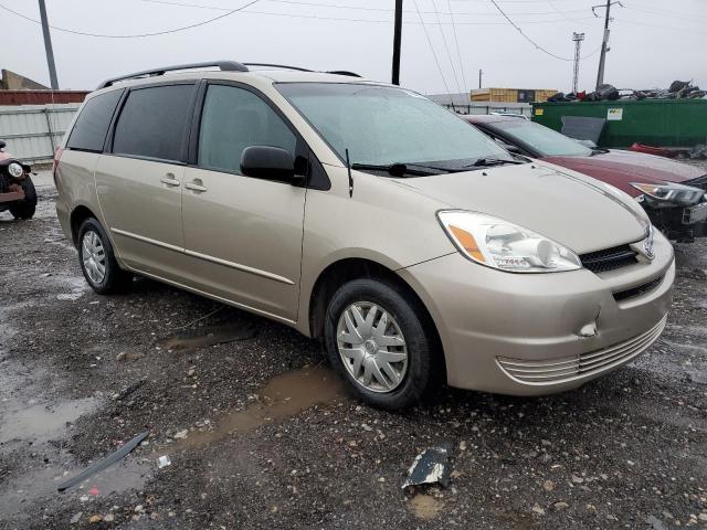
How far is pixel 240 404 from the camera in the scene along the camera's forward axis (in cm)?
321

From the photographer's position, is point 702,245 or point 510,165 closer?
point 510,165

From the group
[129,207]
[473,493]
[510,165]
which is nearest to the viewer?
[473,493]

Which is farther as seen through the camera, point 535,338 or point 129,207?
point 129,207

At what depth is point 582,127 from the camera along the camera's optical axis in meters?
15.0

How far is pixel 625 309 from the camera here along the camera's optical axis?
269 cm

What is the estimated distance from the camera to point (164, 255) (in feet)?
13.5

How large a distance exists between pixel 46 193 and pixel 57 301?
29.6ft

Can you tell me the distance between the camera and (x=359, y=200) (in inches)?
117

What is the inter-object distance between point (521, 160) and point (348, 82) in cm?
126

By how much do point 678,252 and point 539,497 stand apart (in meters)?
4.90

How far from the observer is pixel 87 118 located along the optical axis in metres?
5.03

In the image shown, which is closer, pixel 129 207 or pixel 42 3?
pixel 129 207

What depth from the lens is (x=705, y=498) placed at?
238 centimetres

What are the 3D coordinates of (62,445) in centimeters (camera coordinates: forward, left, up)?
(286, 140, -87)

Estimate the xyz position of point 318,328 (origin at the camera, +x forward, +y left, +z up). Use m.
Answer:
(3.31, 0.19, -0.35)

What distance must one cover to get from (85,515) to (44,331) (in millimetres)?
2381

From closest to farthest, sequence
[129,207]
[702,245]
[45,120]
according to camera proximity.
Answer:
[129,207] < [702,245] < [45,120]

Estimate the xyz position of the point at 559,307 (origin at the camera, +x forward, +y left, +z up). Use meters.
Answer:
(2.49, -0.86, -0.18)

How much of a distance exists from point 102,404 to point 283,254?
1.29 m

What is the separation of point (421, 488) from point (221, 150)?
2.33 meters

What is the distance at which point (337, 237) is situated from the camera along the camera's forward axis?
2969 mm

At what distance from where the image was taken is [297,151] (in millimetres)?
3260
